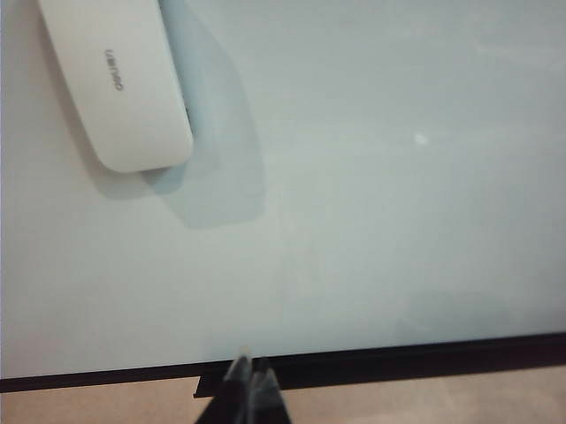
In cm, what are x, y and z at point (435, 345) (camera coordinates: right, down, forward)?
(13.0, 11.9, 36.2)

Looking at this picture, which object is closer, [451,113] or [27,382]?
[451,113]

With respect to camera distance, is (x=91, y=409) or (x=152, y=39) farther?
(x=91, y=409)

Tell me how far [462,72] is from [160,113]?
186 millimetres

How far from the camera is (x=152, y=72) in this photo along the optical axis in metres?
0.225

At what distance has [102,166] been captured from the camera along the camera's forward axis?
28.0 centimetres

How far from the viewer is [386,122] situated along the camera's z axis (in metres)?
0.265

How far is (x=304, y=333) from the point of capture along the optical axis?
359mm

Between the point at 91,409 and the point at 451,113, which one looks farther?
the point at 91,409

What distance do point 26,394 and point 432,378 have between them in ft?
1.227

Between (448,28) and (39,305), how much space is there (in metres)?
0.372

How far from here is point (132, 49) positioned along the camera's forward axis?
216mm

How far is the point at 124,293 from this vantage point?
0.336m

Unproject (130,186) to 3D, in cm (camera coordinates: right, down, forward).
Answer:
(-11.4, -1.9, 28.8)

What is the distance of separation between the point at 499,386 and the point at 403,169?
0.210m

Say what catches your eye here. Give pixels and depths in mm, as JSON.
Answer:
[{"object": "white rounded case", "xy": [118, 84], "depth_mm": 226}]

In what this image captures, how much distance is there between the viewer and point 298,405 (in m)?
0.343

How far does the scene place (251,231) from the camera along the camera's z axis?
0.307 meters
